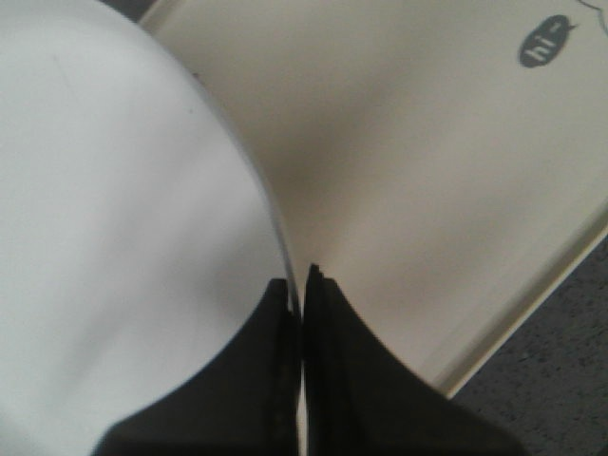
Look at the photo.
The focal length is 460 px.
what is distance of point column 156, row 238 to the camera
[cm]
Maybe 17 centimeters.
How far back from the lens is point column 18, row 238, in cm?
Approximately 18 centimeters.
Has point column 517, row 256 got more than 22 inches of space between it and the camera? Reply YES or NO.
NO.
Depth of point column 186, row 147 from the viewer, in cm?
The depth is 16 centimeters.
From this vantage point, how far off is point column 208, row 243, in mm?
Roughly 163 millimeters from the viewpoint.
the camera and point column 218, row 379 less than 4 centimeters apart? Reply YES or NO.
NO.
